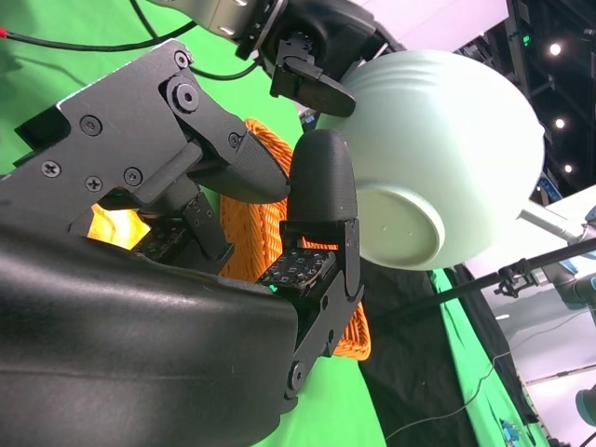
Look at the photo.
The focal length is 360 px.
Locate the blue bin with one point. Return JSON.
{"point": null}
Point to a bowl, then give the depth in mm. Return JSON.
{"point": [439, 178], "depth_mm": 249}
